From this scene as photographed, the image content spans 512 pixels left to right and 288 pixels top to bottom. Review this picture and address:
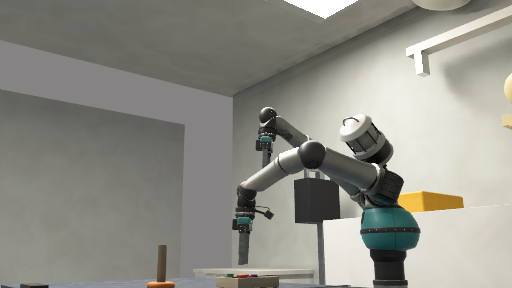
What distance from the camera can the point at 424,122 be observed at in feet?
12.663

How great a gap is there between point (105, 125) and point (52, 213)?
1485 mm

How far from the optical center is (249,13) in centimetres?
419.4

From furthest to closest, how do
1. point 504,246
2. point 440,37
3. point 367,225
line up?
point 440,37, point 504,246, point 367,225

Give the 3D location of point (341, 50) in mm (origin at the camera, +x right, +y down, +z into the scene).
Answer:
(893, -976, 4760)

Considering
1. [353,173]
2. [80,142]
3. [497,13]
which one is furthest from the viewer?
[80,142]

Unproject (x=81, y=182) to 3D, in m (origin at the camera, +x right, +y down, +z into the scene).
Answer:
(-2.479, 0.547, 6.476)

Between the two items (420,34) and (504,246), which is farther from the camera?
(420,34)

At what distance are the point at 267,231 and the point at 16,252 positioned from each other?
127.86 inches

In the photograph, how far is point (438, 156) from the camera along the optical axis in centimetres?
371.2

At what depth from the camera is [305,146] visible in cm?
138.9

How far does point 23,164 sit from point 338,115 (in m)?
4.212

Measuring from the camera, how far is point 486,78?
11.448ft

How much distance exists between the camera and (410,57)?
370.1 cm

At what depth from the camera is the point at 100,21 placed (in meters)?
4.321

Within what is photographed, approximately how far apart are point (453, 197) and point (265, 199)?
2.727 meters

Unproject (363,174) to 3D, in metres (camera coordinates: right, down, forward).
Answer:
(0.337, 0.096, 1.430)

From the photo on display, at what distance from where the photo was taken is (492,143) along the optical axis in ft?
11.096

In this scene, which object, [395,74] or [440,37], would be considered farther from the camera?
[395,74]

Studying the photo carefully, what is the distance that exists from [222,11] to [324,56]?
4.399ft

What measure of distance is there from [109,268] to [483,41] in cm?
548.3

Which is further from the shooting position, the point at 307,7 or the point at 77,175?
the point at 77,175

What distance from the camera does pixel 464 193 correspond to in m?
3.496
